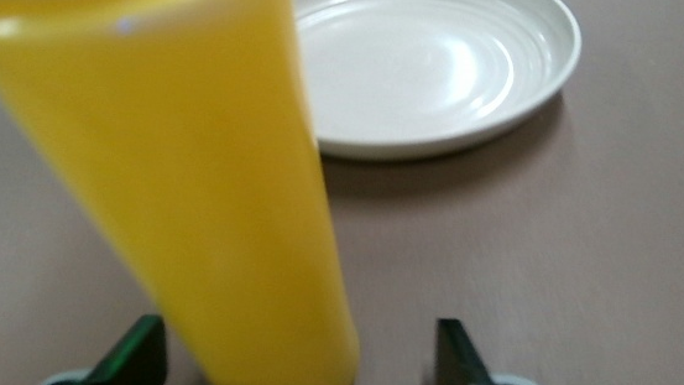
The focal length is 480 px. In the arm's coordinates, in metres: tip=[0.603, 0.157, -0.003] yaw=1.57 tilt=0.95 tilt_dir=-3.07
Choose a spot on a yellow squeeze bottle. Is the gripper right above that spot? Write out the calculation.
Yellow squeeze bottle: at (187, 141)
Where the gripper would land: (306, 333)
Error right in the image: about 0.002 m
Error up in the image: about -0.031 m, after correcting for the viewing angle (in raw pixels, the point is above the landing spot)
Image right, in the arm's axes = (cos(yaw), sin(yaw)) = (cos(1.57), sin(1.57)) = (0.001, 1.000)
Image up, in the arm's axes = (-sin(yaw), cos(yaw)) = (-1.000, 0.001)
Move = error right * image right + error up * image up = 0.002 * (0.001, 1.000) + (-0.031) * (-1.000, 0.001) = (0.031, 0.002) m
Goal = tip + move = (0.603, 0.157) + (0.031, 0.002) = (0.634, 0.159) m
Length of the move = sqrt(0.031^2 + 0.002^2) = 0.031 m
Lined up (within 0.02 m)? 0.031 >= 0.02, so no
